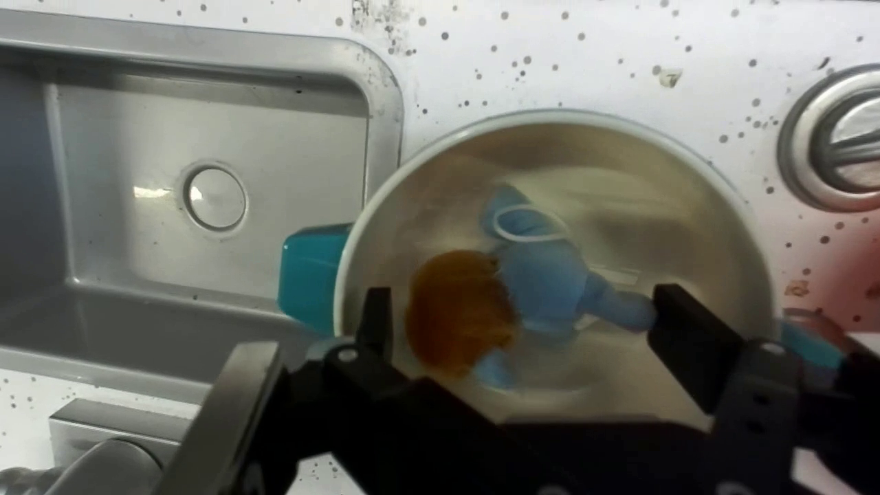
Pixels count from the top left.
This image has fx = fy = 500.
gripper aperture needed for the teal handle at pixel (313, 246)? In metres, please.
0.018 m.
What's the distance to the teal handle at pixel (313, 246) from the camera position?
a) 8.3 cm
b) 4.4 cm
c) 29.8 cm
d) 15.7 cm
d) 15.7 cm
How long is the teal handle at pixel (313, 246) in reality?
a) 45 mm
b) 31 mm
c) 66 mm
b) 31 mm
